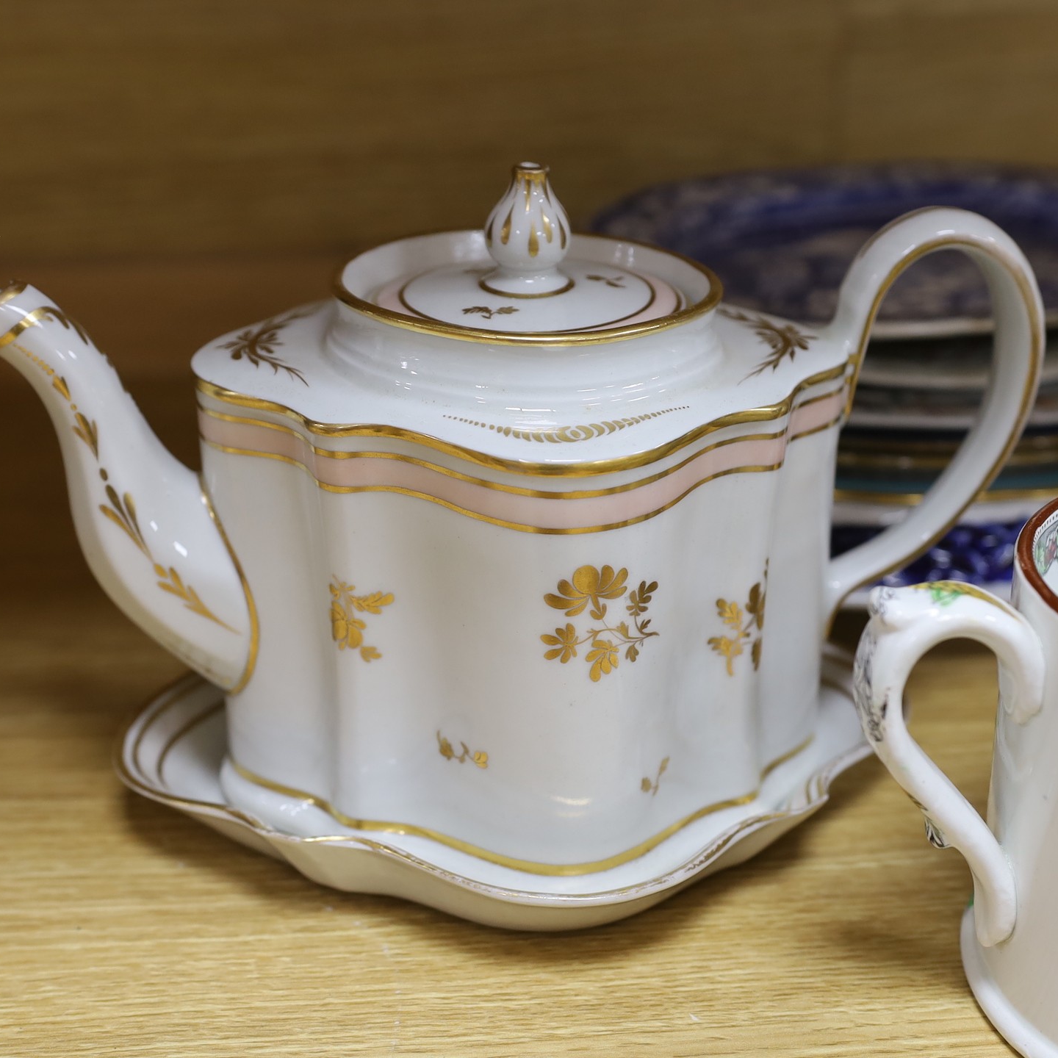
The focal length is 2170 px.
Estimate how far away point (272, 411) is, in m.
0.53
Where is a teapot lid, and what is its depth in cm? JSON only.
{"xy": [526, 276], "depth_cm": 54.9}
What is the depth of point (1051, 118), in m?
0.83
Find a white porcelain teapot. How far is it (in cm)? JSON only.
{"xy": [507, 529], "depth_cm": 50.7}
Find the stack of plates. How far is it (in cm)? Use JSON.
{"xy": [937, 325], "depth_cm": 62.9}
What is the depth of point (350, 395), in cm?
52.4
